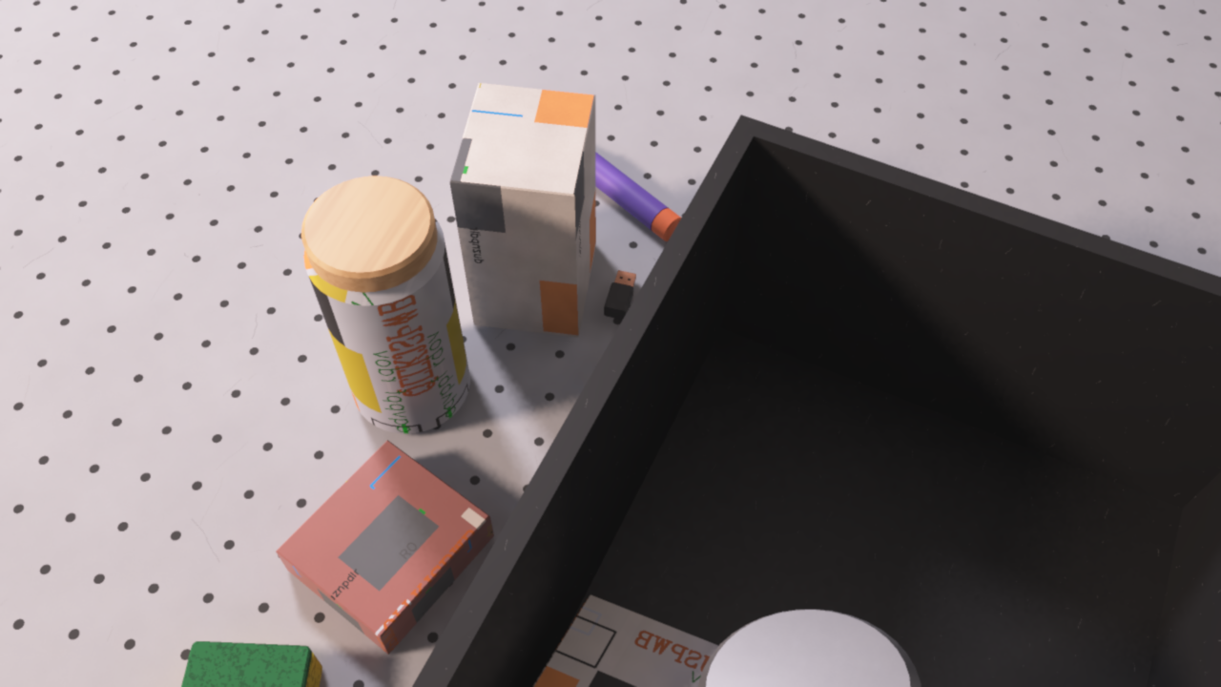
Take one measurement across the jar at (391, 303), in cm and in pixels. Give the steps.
Actual size: about 6.7 cm
Edge pixels: (327, 327), (451, 281)
Size in pixels = sqrt((451 - 327)^2 + (327 - 281)^2) = 132 px
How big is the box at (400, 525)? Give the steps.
Actual size: about 8.5 cm
Edge pixels: (330, 605), (441, 480)
Size in pixels = sqrt((441 - 330)^2 + (605 - 480)^2) = 167 px
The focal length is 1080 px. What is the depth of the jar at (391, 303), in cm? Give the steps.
Depth = focal length * actual size / size in pixels = 1080 * 6.7 / 132 = 54.8 cm
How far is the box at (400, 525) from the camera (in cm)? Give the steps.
Depth = focal length * actual size / size in pixels = 1080 * 8.5 / 167 = 55.0 cm
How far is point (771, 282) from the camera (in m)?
0.61
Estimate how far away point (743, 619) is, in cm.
56.8
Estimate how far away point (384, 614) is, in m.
0.54
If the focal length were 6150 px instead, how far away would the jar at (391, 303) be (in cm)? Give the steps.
Depth = focal length * actual size / size in pixels = 6150 * 6.7 / 132 = 312.2 cm
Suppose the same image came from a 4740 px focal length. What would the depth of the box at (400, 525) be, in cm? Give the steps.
Depth = focal length * actual size / size in pixels = 4740 * 8.5 / 167 = 241.3 cm
